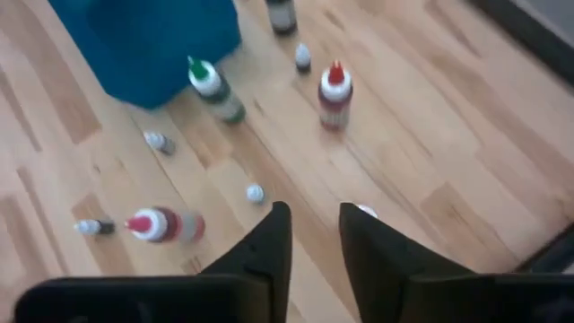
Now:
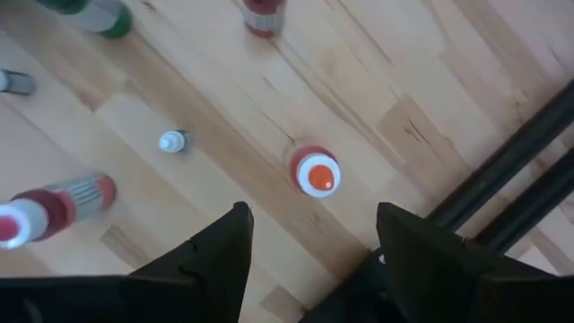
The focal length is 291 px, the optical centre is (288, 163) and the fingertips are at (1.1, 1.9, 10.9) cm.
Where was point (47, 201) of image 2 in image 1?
[169, 217]
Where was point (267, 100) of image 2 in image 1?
[330, 176]
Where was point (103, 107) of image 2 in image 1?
[213, 168]
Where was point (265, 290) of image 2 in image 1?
out of view
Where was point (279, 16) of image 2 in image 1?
[344, 116]
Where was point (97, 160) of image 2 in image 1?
[198, 204]
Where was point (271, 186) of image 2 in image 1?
[322, 243]
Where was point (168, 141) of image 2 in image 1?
[253, 190]
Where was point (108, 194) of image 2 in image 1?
[200, 229]
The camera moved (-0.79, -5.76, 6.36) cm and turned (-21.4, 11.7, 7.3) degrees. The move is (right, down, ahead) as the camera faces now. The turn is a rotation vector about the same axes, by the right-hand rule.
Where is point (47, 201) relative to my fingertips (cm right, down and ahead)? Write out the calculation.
Match in image 1: (169, 217)
Lens distortion: small
Corrected for the turn = (169, 217) rotated by (21.4, -11.7, -7.3) degrees = (95, 127)
Shift in y = 127 − 201 = -74 px
Pixels from centre = 127 − 163 = -36 px
Depth = (focal length × move down − pixels from centre × move ahead) ÷ shift = (291 × (-5.76) − (-36) × 6.36) ÷ (-74) = (-1676.16 − (-228.96)) ÷ (-74) = -1447.2 ÷ (-74) = 19.6 cm
Right of the camera ≈ -16.4 cm
Down from the camera ≈ 2.6 cm
Offset = (right, down, depth) − fingertips = (-16.4, 2.6, 19.6) − (1.1, 1.9, 10.9) = (-17.5, 0.7, 8.7) cm
Between the fingers? no
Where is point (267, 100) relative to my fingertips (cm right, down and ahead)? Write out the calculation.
Match in image 1: (330, 176)
Lens distortion: small
Corrected for the turn = (330, 176) rotated by (21.4, -11.7, -7.3) degrees = (265, 62)
Shift in y = 62 − 100 = -38 px
Pixels from centre = 62 − 163 = -101 px
Depth = (focal length × move down − pixels from centre × move ahead) ÷ shift = (291 × (-5.76) − (-101) × 6.36) ÷ (-38) = (-1676.16 − (-642.36)) ÷ (-38) = -1033.8 ÷ (-38) = 27.2 cm
Right of the camera = (x − centre x) × depth ÷ focal length = (267 − 288) × 27.2 ÷ 291 = -2.0 cm
Down from the camera = (y − centre y) × depth ÷ focal length = (100 − 163) × 27.2 ÷ 291 = -5.9 cm
Offset = (right, down, depth) − fingertips = (-2.0, -5.9, 27.2) − (1.1, 1.9, 10.9) = (-3.1, -7.8, 16.3) cm
Between the fingers? no
